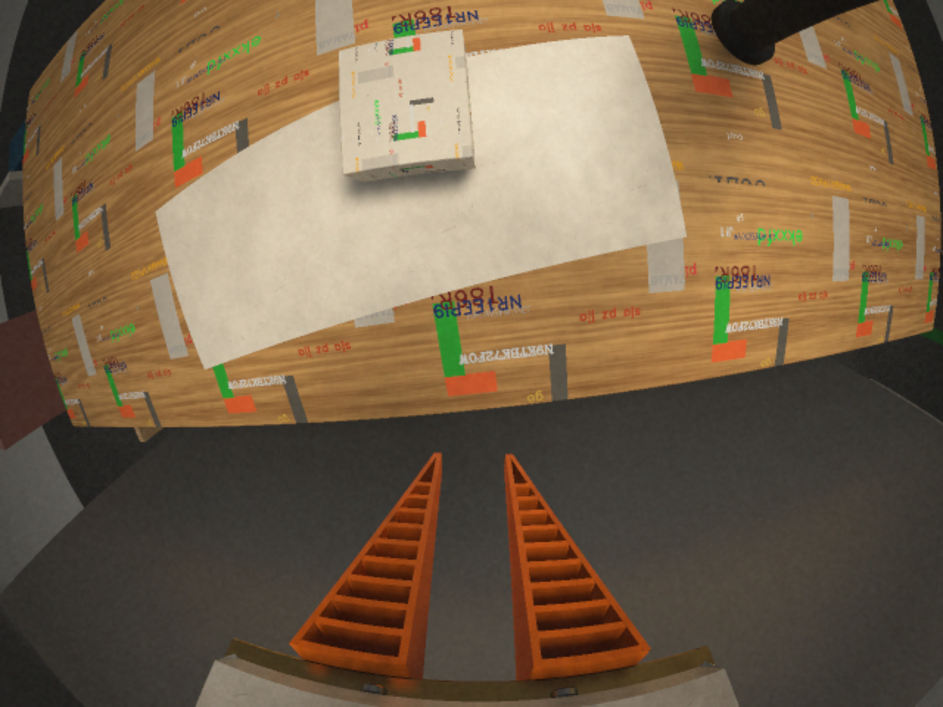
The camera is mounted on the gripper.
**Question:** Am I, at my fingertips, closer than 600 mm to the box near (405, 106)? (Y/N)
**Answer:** Y

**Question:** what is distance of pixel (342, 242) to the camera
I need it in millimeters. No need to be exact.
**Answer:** 356 mm

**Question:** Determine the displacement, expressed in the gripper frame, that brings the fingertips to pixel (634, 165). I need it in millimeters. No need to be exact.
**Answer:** Right by 161 mm / up by 145 mm / forward by 261 mm

